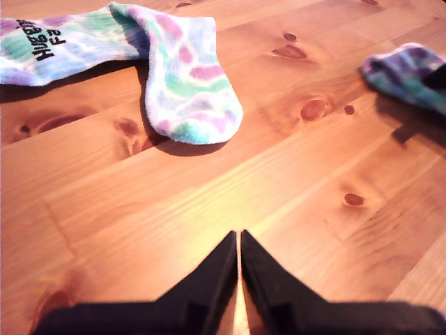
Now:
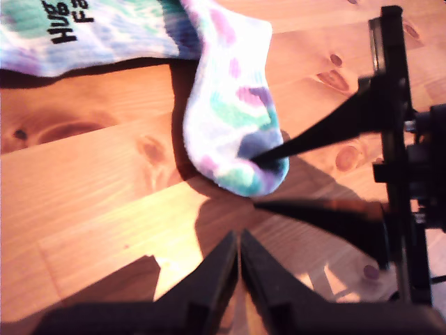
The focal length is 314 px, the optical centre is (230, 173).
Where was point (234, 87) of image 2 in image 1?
[187, 69]
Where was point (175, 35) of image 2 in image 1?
[135, 43]
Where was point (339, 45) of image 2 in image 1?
[291, 25]
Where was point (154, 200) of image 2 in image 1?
[132, 161]
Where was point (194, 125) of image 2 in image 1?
[156, 100]
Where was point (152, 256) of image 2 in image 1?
[135, 200]
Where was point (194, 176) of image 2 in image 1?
[164, 141]
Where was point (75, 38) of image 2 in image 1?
[53, 54]
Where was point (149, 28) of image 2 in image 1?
[113, 42]
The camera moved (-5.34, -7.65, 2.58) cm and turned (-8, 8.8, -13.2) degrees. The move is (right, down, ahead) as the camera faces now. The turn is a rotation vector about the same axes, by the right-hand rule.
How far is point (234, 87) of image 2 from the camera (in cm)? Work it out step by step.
Match in image 1: (187, 69)
Lens distortion: small
With the camera's turn undone = (187, 69) rotated by (8, -8.8, 13.2) degrees = (165, 0)
Disparity in y = 0 - 87 = -87 px
Pixels from centre = 0 - 173 = -173 px
Depth = (focal length * move down - pixels from centre * move ahead) / disparity = (314 * (-7.65) - (-173) * 2.58) / (-87) = (-2402.1 - (-446.34)) / (-87) = -1955.76 / (-87) = 22.5 cm
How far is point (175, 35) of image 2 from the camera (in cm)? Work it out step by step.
Match in image 1: (135, 43)
Lens distortion: small
With the camera's turn undone = (135, 43) rotated by (8, -8.8, 13.2) degrees = (113, -48)
Disparity in y = -48 - 35 = -83 px
Pixels from centre = -48 - 173 = -221 px
Depth = (focal length * move down - pixels from centre * move ahead) / disparity = (314 * (-7.65) - (-221) * 2.58) / (-83) = (-2402.1 - (-570.18)) / (-83) = -1831.92 / (-83) = 22.1 cm
